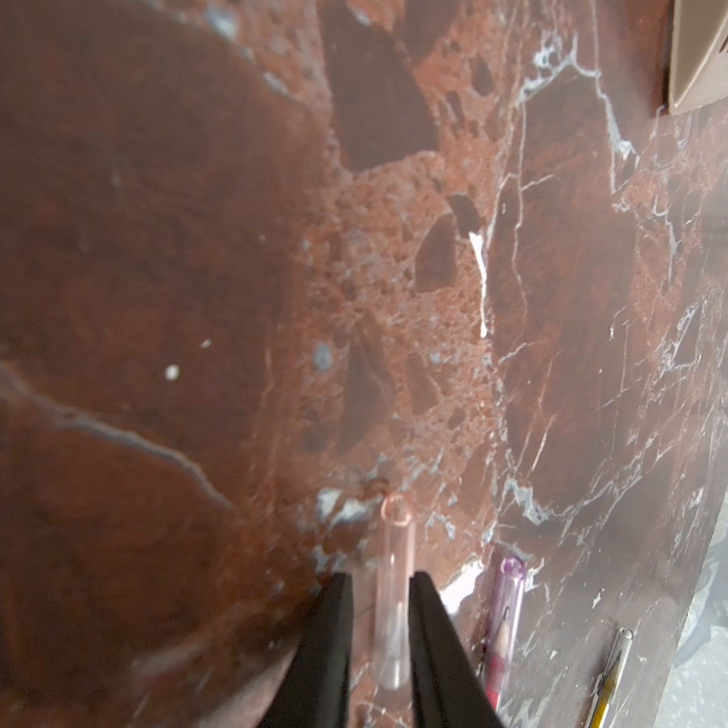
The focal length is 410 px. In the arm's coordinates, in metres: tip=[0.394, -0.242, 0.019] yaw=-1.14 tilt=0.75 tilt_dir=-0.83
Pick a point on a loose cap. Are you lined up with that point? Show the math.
Loose cap: pixel (396, 541)
Going straight down, the gripper lands at: (360, 576)
Gap right in the picture ~ 0.009 m
Gap up in the picture ~ 0.006 m
Picture right, in the arm's axes = (cos(yaw), sin(yaw)) = (cos(-1.14), sin(-1.14)) = (0.418, -0.909)
Picture up, in the arm's axes = (-sin(yaw), cos(yaw)) = (0.909, 0.418)
Move = gap right * picture right + gap up * picture up = 0.009 * (0.418, -0.909) + 0.006 * (0.909, 0.418) = (0.009, -0.006) m
Goal = tip + move = (0.394, -0.242) + (0.009, -0.006) = (0.403, -0.248) m
Distance to move = sqrt(0.009**2 + (-0.006)**2) = 0.011 m
Lined up (within 0.02 m)? 0.011 < 0.02, so yes
